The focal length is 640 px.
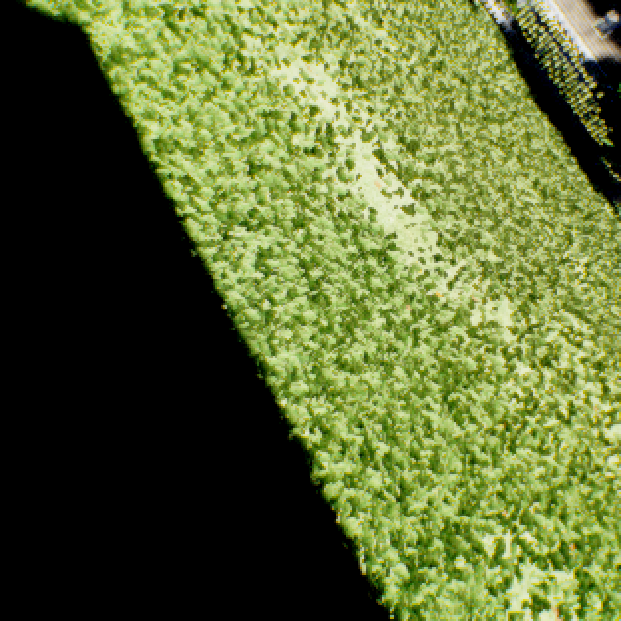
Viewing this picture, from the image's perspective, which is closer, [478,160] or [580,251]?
[478,160]

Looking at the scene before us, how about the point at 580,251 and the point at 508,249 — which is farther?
the point at 580,251

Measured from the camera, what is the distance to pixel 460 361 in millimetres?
5544

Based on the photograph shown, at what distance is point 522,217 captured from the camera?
9.50 metres

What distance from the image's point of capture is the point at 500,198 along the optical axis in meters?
9.01

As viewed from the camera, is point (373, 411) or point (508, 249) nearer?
point (373, 411)

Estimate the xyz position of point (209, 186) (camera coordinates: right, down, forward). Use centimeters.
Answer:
(-65, -84, 431)

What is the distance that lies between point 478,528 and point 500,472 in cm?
73

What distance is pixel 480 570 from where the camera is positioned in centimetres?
423

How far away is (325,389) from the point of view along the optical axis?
13.5 ft

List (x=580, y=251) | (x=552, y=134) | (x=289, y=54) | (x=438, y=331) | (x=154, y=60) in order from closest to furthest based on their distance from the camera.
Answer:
1. (x=154, y=60)
2. (x=438, y=331)
3. (x=289, y=54)
4. (x=580, y=251)
5. (x=552, y=134)

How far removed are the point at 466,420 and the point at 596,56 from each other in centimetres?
3841

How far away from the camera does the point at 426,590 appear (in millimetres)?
3701

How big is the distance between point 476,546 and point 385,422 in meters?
1.05

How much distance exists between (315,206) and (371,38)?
4.61 meters

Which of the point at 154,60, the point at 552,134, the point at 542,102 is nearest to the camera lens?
the point at 154,60

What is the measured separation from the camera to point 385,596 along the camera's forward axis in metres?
3.64

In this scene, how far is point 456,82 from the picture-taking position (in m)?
10.9

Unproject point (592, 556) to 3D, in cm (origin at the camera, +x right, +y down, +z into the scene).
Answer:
(246, 213, 545)

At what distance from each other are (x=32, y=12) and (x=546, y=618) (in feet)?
17.5

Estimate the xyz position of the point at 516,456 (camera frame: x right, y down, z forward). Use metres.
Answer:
(1.81, 1.26, 5.47)

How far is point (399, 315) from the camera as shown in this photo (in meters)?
5.21

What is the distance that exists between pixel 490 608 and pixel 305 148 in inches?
151
